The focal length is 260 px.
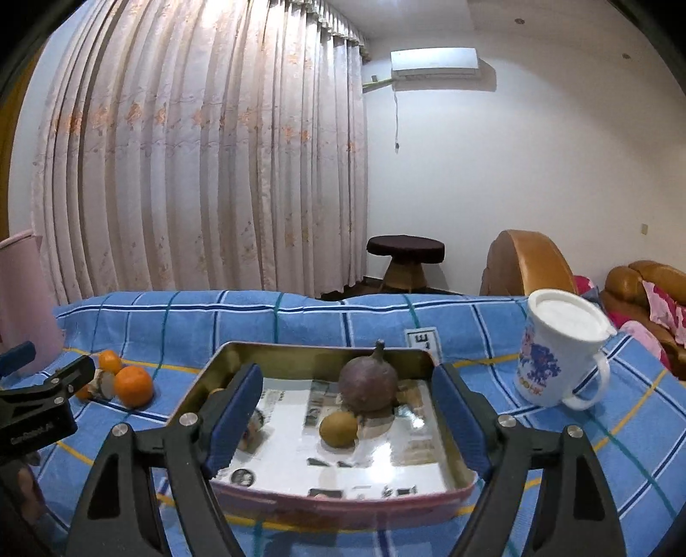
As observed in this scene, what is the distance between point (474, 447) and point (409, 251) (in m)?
1.849

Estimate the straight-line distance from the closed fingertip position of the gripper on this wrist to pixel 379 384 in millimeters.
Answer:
85

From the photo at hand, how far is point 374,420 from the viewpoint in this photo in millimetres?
210

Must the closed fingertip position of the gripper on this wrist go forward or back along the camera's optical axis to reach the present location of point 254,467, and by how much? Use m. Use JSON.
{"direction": "forward", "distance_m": 0.028}

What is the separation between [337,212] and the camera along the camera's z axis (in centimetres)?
200.0

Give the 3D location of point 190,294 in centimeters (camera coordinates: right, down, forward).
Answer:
(-20.9, -0.1, 31.1)

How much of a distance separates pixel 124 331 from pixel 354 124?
233.8cm

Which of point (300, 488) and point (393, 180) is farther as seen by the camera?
point (393, 180)

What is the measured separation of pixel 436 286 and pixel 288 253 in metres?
1.463

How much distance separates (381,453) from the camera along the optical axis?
6.87 inches

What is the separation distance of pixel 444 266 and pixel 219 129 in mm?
2118

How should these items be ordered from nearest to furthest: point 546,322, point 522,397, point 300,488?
point 300,488, point 546,322, point 522,397

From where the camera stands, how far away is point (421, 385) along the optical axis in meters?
0.238

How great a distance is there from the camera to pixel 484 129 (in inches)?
67.67

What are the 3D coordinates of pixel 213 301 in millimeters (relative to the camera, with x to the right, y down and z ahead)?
(-163, 8, 298)

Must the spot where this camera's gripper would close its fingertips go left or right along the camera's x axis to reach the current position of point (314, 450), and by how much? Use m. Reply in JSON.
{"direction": "left", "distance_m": 0.025}

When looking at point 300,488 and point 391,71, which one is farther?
point 391,71

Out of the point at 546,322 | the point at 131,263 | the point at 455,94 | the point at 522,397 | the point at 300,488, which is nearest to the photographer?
the point at 300,488

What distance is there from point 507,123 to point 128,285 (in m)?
2.822

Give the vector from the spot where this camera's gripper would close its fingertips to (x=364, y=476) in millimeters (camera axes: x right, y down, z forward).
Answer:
(12, 92, 25)

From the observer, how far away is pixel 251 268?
4.355 ft

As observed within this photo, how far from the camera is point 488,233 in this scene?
204.5cm

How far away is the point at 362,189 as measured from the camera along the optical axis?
2.272m

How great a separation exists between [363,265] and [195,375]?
235.8 centimetres

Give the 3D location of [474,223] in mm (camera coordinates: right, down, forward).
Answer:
(1145, -631, 2077)

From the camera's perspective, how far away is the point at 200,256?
1098 millimetres

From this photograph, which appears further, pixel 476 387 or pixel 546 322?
pixel 476 387
